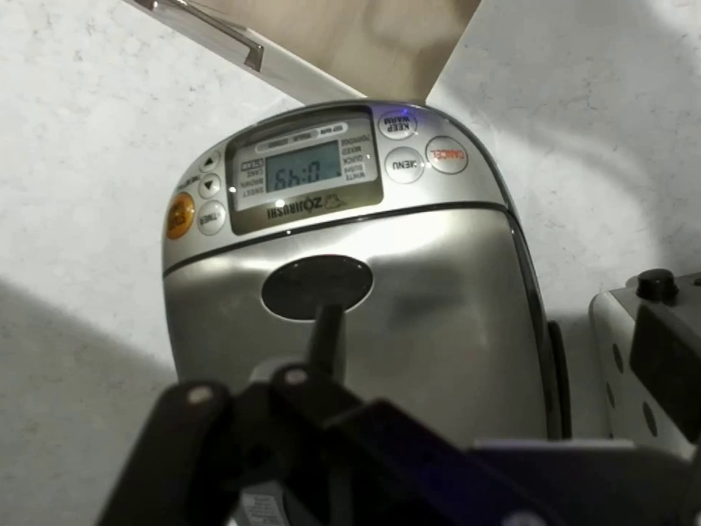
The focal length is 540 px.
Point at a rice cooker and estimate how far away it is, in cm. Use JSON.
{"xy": [342, 207], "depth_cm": 27.4}
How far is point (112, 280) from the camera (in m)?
0.504
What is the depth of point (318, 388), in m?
0.111
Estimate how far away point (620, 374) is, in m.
0.402
